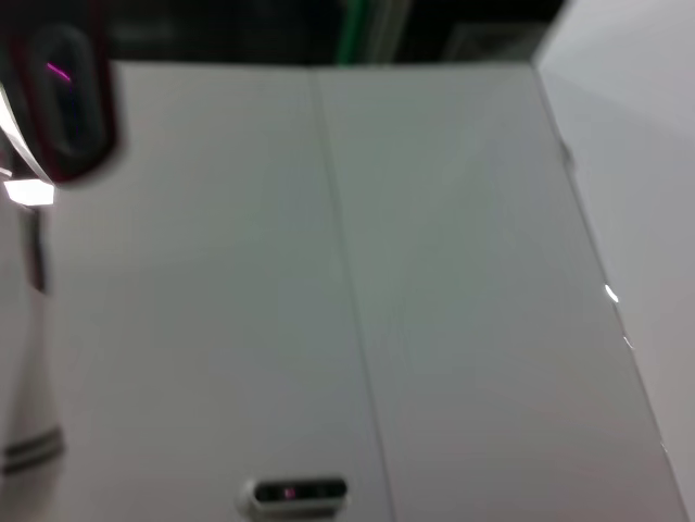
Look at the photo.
Depth of point (550, 237) from the viewer? Tell me briefly. -> 39.9 inches from the camera.
Range to point (316, 84)? Tell me briefly. -> Around 42.0 inches.
Give me the direct distance from point (482, 394) to point (316, 84). Tell me briefly. -> Best guess: 21.7 inches.
